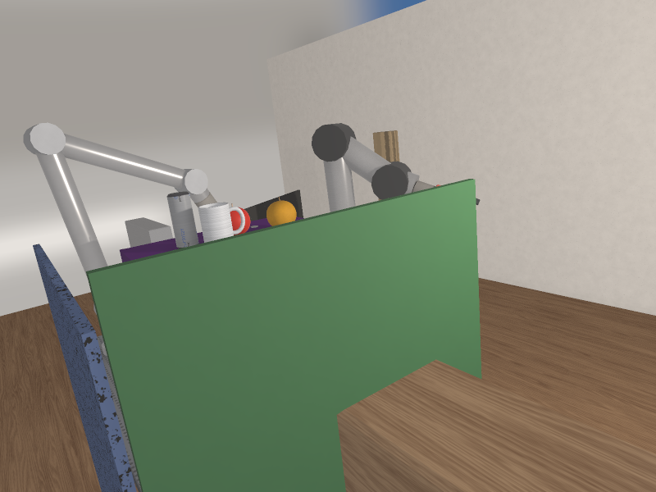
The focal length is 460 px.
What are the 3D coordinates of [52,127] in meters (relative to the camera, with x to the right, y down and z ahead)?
(-0.776, -0.333, 1.297)

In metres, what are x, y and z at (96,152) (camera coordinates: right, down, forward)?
(-0.698, -0.281, 1.391)

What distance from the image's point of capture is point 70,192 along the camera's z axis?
1360 mm

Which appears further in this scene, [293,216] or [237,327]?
[293,216]

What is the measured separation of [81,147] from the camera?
136.4 cm

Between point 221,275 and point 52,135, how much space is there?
2.834ft

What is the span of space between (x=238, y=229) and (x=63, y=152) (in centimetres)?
63.0

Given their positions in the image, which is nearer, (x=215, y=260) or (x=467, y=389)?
(x=467, y=389)

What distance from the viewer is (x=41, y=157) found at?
1.314 m

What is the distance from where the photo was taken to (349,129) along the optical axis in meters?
1.420

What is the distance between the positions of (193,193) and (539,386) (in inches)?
83.97

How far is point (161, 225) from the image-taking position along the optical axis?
2386 mm

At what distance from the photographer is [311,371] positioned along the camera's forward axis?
93.3 centimetres

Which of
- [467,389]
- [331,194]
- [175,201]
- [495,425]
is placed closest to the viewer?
[495,425]

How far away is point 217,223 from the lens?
3.513ft

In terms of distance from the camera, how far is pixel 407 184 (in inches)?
53.23

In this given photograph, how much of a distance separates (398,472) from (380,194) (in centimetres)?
115.2
